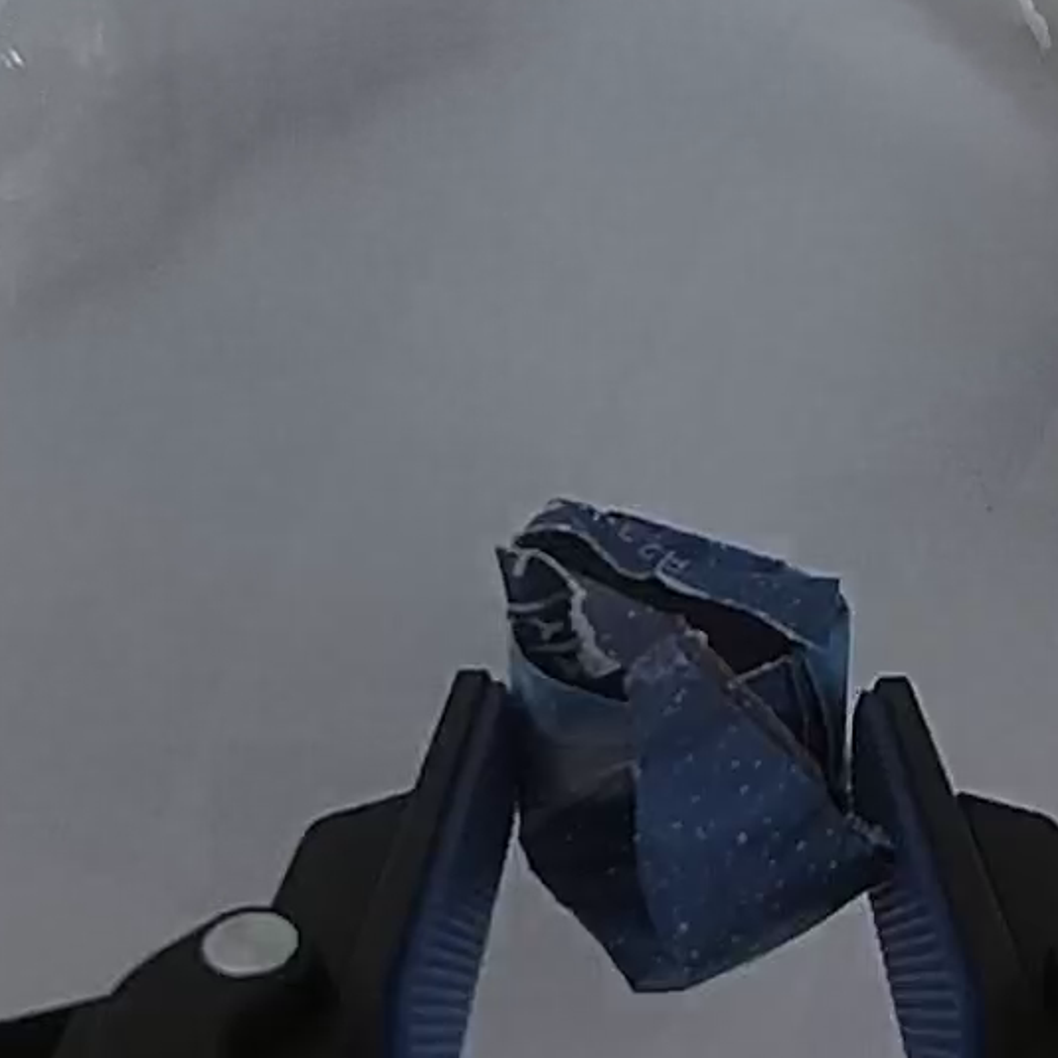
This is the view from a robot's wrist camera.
> Determine whether the small crushed dark blue wrapper is narrower than 6 centimetres.
yes
